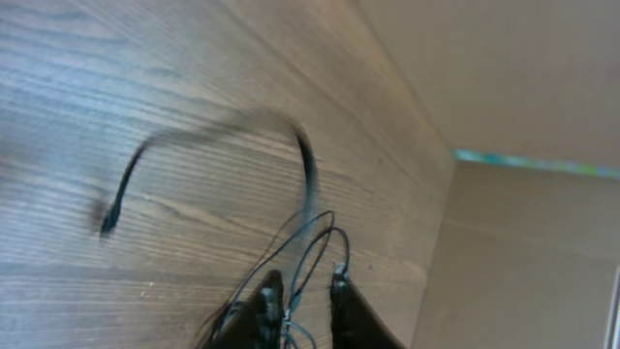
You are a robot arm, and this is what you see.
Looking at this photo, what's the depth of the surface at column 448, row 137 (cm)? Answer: 91.7
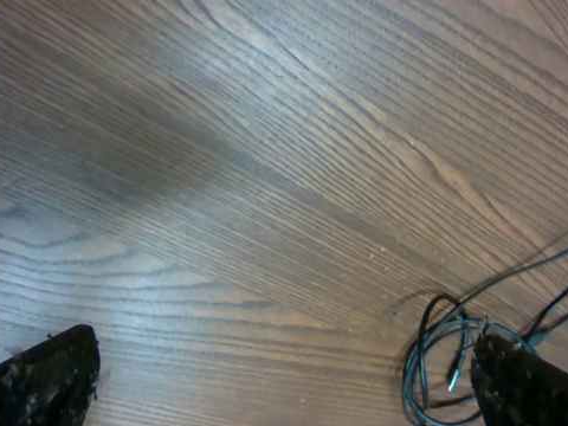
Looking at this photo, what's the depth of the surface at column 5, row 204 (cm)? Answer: 22.5
